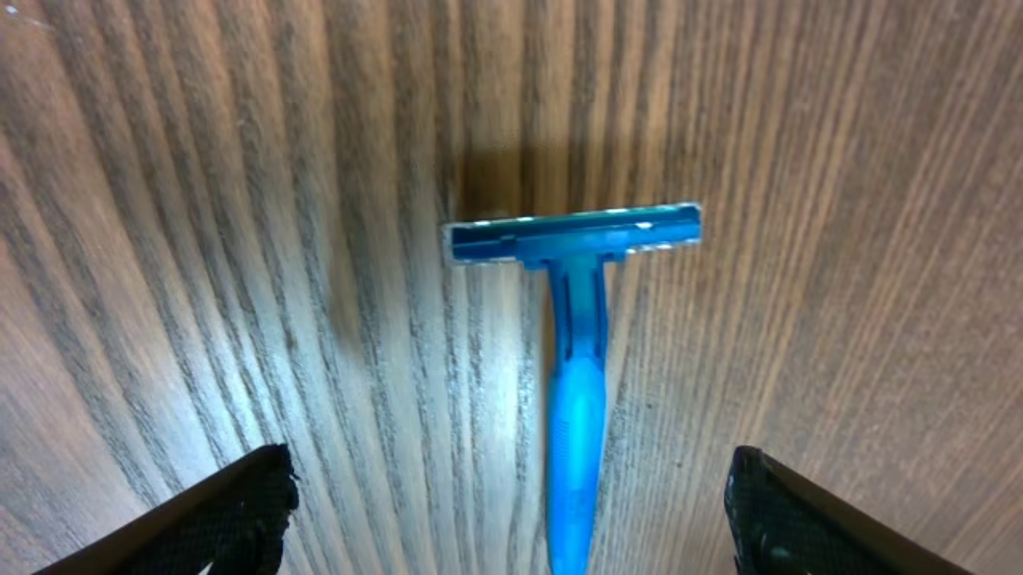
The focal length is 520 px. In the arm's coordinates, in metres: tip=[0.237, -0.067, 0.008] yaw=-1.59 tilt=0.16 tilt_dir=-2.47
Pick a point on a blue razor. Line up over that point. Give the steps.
Blue razor: pixel (566, 245)
Going straight down, the gripper lands at: (498, 385)
Error right in the image ≈ 0.010 m
Error up in the image ≈ 0.041 m
Image right, in the arm's axes = (cos(yaw), sin(yaw)) = (cos(-1.59), sin(-1.59)) = (-0.019, -1.000)
Image up, in the arm's axes = (-sin(yaw), cos(yaw)) = (1.000, -0.019)
Move = error right * image right + error up * image up = 0.010 * (-0.019, -1.000) + 0.041 * (1.000, -0.019) = (0.041, -0.011) m
Target = tip + move = (0.237, -0.067) + (0.041, -0.011) = (0.278, -0.078) m
Distance to move = sqrt(0.041^2 + (-0.011)^2) = 0.042 m
Lined up before moving (within 0.02 m)? 0.042 >= 0.02, so no
